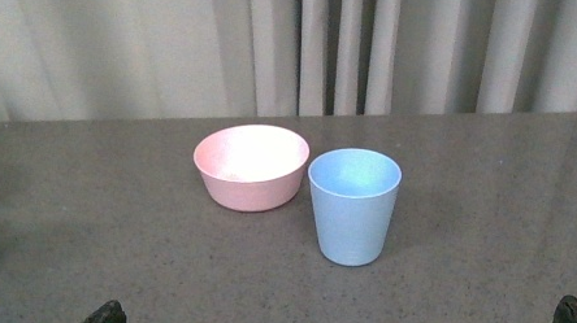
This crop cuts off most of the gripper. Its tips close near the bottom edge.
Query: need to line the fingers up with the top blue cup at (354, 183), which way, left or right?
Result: right
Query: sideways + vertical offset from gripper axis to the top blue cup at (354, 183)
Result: 1.7 inches to the right / 6.1 inches down
